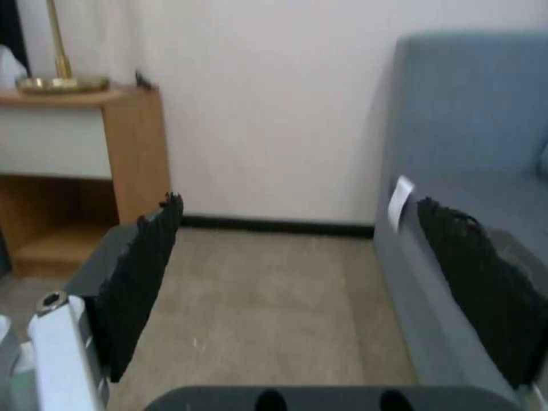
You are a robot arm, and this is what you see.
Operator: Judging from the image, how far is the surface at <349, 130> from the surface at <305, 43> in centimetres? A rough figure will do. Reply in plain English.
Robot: 28 cm
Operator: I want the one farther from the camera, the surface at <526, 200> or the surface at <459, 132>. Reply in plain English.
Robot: The surface at <459, 132> is further.
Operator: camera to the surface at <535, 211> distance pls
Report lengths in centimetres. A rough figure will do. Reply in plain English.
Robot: About 57 cm.
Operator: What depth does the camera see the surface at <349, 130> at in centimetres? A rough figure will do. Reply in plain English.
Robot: Close to 102 cm.
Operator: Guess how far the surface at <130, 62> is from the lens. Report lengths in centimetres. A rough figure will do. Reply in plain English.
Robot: 102 cm.
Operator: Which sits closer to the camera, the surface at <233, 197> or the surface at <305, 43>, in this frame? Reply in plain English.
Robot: The closer one is the surface at <305, 43>.
